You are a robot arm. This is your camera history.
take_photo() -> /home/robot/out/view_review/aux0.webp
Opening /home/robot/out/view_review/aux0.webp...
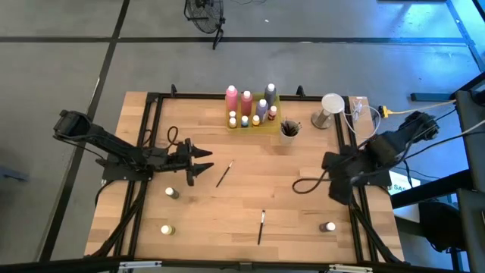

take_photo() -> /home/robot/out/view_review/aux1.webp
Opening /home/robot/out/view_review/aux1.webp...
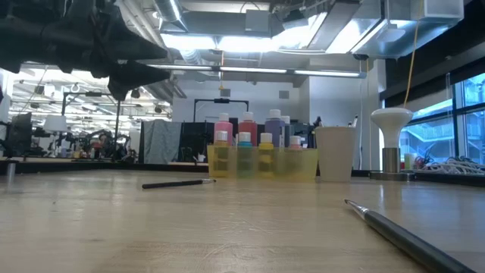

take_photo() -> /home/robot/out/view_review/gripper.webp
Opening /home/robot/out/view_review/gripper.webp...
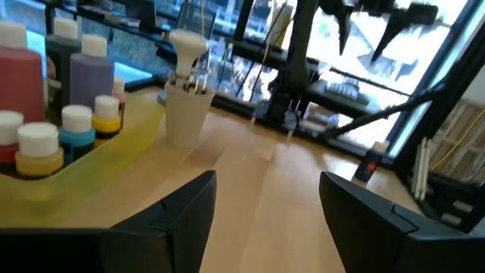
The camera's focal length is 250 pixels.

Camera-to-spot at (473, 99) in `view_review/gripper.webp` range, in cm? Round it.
270 cm
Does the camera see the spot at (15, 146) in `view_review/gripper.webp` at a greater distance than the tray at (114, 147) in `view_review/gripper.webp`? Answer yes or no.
no
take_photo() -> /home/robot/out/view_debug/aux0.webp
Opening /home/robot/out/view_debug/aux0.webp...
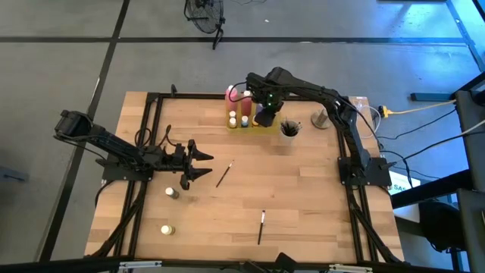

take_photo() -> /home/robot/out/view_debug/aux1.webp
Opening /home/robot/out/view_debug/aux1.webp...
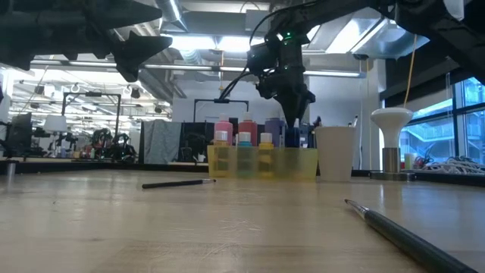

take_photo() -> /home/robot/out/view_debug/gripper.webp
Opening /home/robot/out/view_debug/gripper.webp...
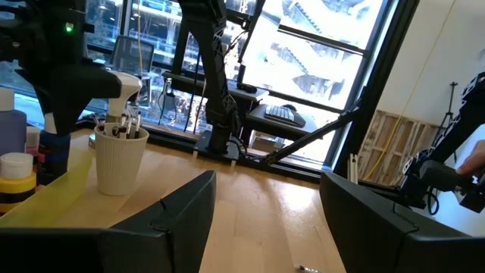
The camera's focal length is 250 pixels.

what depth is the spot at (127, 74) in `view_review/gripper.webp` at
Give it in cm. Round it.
322 cm
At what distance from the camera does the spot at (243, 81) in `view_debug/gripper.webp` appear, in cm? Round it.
124 cm
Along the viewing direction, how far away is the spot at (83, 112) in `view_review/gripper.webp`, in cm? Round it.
26 cm
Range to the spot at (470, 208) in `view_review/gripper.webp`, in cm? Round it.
62 cm
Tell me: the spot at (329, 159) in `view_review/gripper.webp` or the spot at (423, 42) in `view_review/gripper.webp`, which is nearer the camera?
the spot at (329, 159) in `view_review/gripper.webp`
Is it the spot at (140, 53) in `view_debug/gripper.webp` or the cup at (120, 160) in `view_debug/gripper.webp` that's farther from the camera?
the spot at (140, 53) in `view_debug/gripper.webp`
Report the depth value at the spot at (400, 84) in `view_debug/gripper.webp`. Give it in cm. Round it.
303 cm
